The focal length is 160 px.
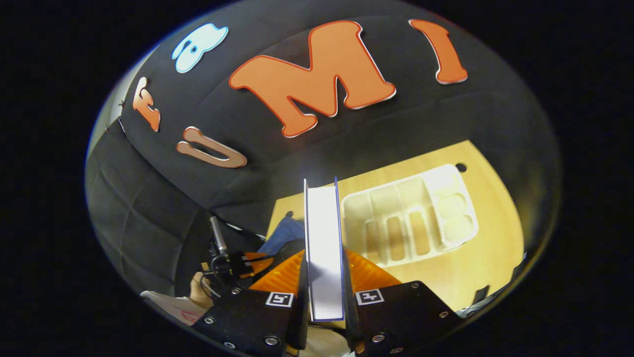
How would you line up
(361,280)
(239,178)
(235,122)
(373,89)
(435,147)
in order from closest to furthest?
(361,280) → (373,89) → (235,122) → (435,147) → (239,178)

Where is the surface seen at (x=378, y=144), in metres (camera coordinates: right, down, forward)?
(0.218, -0.139, 0.531)

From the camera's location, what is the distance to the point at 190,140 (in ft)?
1.313

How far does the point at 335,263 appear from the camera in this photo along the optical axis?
0.118 metres

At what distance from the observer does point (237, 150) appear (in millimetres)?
522

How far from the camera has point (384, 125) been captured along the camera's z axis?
0.456 metres

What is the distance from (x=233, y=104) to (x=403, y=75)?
18.60 inches

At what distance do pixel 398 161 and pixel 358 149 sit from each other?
0.215m

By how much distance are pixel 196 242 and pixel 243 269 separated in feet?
1.600

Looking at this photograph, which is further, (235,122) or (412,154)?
(412,154)

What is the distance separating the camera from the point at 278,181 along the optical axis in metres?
0.721

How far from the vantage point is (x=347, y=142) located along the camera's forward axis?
0.526 metres

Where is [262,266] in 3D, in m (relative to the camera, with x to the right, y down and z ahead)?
(-0.145, 0.261, 0.346)

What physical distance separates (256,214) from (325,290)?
35.77 inches

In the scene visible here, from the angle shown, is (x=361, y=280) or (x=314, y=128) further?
(x=314, y=128)

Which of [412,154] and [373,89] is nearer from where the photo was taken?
[373,89]

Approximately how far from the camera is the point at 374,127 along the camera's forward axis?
46.5 centimetres

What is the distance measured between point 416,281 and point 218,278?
13.70 inches

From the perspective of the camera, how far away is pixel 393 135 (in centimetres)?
49.1

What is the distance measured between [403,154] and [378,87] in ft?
1.155

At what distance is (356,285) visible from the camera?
0.244 ft

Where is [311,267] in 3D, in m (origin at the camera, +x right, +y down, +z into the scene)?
(-0.005, 0.087, 0.118)

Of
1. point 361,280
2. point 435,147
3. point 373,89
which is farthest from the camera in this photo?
point 435,147
